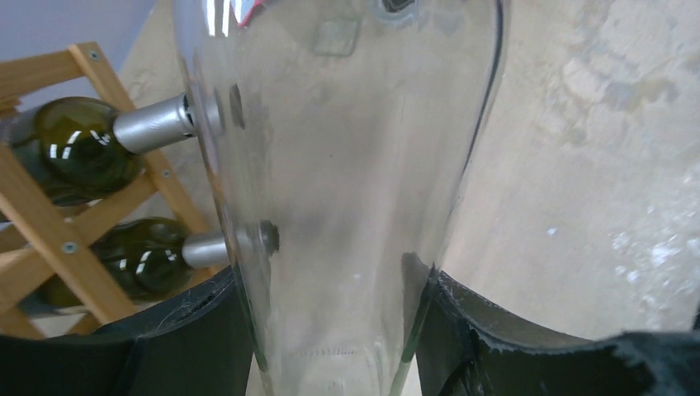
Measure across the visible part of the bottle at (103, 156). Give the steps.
True size ≈ 6.8 cm
Edges: (88, 98), (113, 192)
Size in pixels = √((113 - 88)² + (192 - 98)²) = 97 px
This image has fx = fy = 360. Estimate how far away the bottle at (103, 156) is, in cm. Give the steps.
Depth = focal length × true size / size in pixels = 360 × 6.8 / 97 = 25.2 cm
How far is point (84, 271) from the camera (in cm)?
23.6
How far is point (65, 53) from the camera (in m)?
0.261
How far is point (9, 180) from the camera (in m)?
0.206
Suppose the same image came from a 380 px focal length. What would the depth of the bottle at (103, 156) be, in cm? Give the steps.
Depth = focal length × true size / size in pixels = 380 × 6.8 / 97 = 26.6 cm
